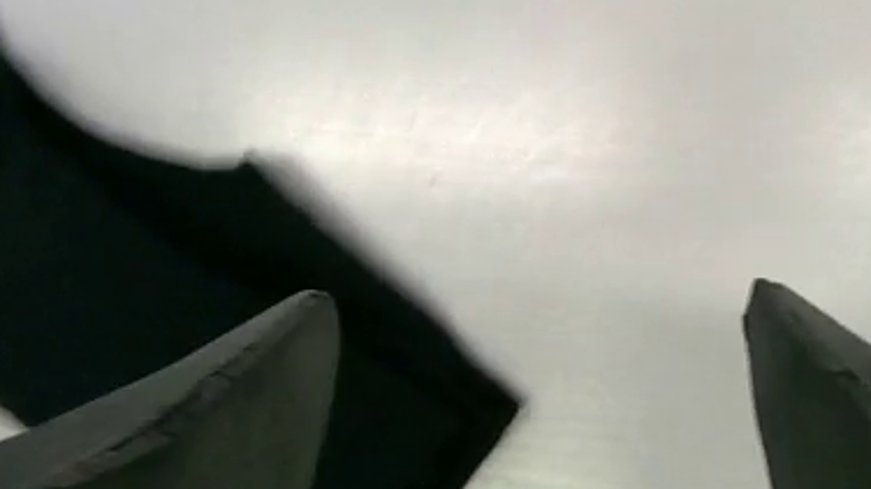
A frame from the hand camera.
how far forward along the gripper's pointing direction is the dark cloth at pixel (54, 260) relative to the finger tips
4.0 in
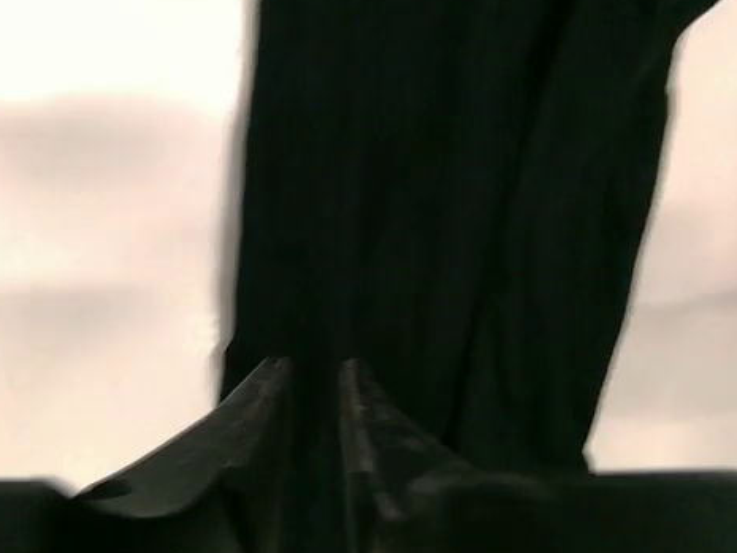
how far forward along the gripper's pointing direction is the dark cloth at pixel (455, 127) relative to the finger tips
5.2 in
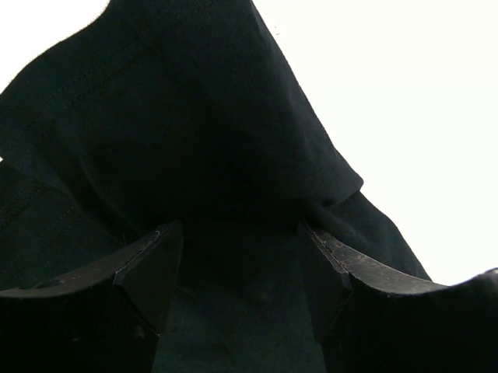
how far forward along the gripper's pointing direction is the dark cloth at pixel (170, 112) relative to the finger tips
1.1 in
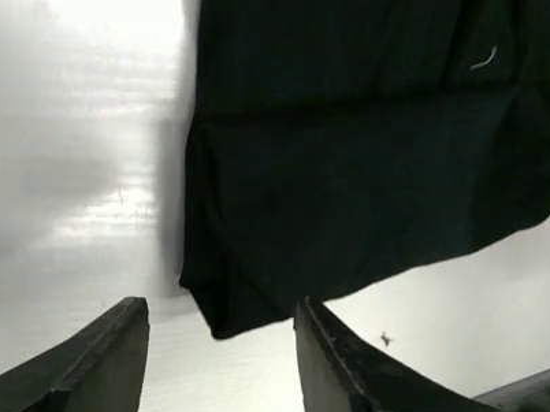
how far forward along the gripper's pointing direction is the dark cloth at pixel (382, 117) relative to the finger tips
3.8 in
